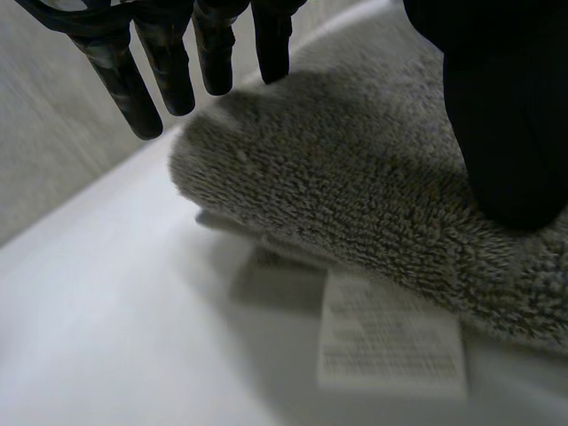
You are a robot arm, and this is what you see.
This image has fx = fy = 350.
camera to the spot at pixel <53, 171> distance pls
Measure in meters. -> 0.530
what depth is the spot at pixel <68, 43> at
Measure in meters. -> 0.508
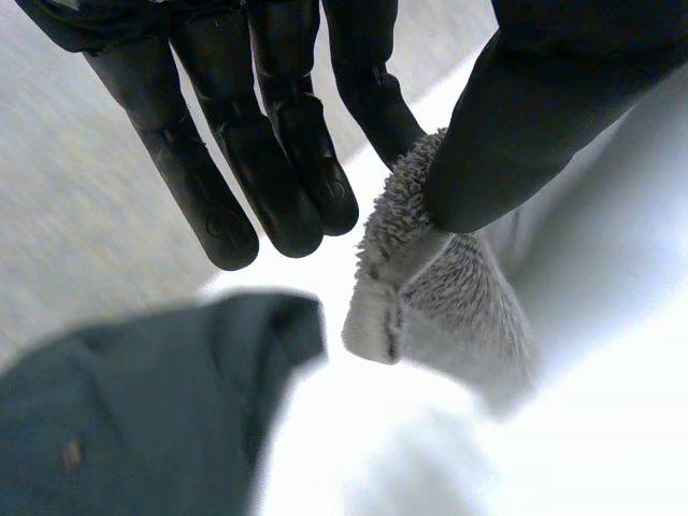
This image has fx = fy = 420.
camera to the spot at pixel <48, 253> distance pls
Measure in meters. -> 0.607
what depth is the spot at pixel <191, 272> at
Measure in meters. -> 0.710
